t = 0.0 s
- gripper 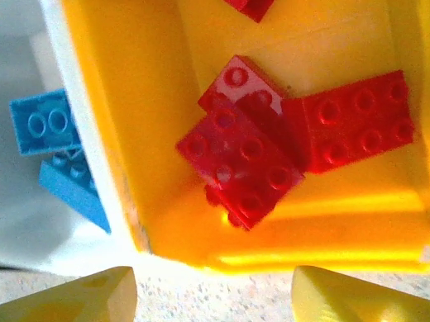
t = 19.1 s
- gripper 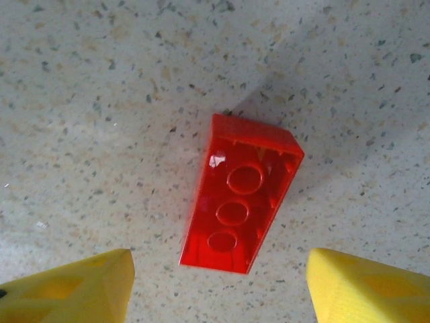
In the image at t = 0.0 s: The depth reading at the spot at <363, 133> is 131 mm.
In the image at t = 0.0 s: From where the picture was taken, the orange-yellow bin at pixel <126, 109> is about 127 mm away.
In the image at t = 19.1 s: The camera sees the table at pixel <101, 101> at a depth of 101 mm.
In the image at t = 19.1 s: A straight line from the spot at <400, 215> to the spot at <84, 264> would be 144 mm long.
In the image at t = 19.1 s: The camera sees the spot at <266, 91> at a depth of 100 mm.
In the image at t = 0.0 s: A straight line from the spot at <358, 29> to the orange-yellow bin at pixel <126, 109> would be 110 mm long.
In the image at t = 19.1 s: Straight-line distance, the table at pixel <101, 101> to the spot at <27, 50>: 29 mm.
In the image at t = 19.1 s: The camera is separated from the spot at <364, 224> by 135 mm.
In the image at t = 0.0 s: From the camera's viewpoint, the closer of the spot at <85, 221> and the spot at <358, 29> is the spot at <358, 29>.
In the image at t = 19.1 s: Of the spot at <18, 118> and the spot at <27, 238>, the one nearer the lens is the spot at <18, 118>.
